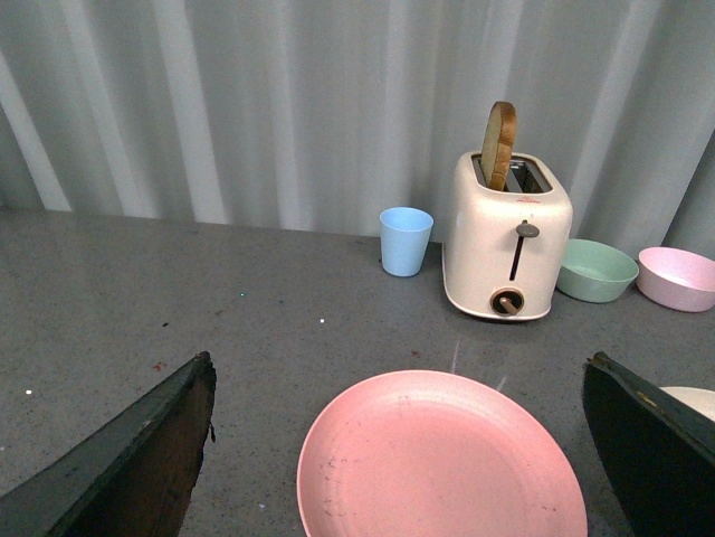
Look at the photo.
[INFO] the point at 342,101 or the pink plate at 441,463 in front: The pink plate at 441,463
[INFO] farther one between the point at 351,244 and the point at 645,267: The point at 351,244
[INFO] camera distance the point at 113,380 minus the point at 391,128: -202 millimetres
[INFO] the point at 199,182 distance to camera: 750 millimetres
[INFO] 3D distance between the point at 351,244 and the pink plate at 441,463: 419 millimetres
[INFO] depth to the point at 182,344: 515 millimetres
